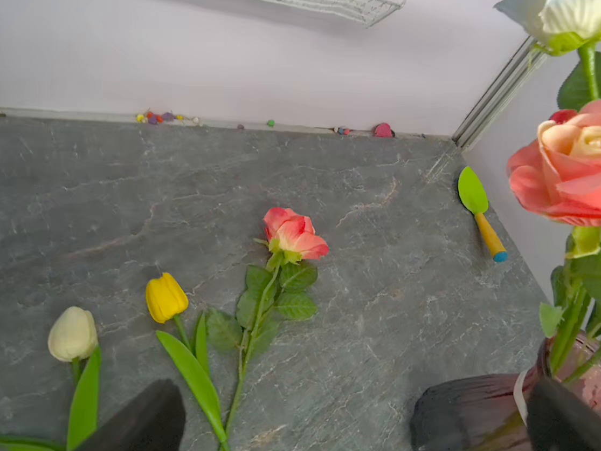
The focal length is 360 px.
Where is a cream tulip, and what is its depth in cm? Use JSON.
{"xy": [71, 333], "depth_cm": 32.5}
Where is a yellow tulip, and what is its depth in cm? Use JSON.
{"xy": [166, 296], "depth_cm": 36.9}
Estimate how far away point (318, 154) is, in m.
0.633
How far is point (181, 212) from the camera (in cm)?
46.9
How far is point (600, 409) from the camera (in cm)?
28.8
